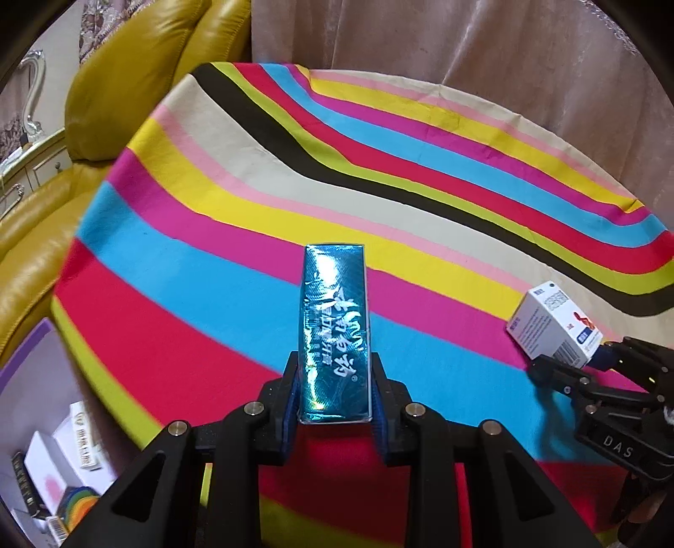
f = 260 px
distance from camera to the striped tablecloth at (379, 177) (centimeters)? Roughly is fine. 34cm.
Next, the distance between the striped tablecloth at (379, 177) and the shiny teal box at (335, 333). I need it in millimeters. 294mm.
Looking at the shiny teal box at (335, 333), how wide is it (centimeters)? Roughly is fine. 3cm.
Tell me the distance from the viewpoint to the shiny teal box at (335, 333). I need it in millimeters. 102mm.
